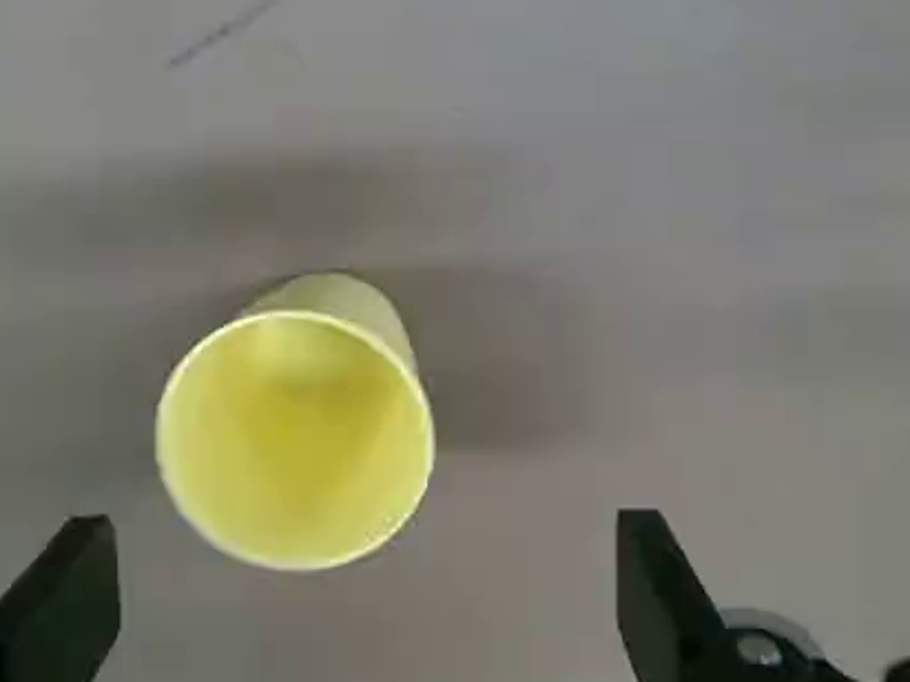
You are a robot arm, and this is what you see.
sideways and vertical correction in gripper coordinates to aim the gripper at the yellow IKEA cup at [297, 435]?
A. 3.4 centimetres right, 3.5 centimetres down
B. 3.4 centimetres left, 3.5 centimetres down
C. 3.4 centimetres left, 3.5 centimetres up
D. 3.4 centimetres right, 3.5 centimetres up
B. 3.4 centimetres left, 3.5 centimetres down
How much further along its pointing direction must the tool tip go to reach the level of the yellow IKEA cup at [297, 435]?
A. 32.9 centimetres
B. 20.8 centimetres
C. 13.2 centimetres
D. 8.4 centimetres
C. 13.2 centimetres
